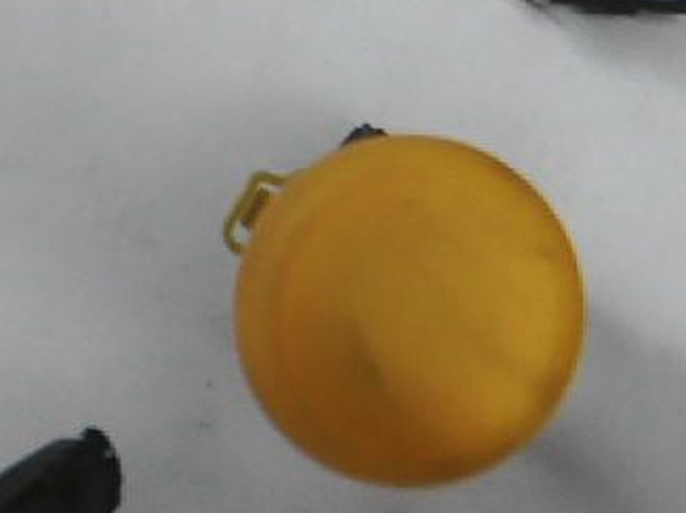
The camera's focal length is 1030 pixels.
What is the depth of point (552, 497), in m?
0.19
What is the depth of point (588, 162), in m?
0.19
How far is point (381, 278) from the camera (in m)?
0.11
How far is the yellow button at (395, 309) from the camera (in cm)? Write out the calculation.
Actual span ≈ 3.8 cm
Edge pixels: (235, 316), (582, 303)
Span in the image = √((582 − 235)² + (316 − 303)²) = 347 px
Depth = focal length × actual span / span in the image = 1030 × 3.8 / 347 = 11.3 cm
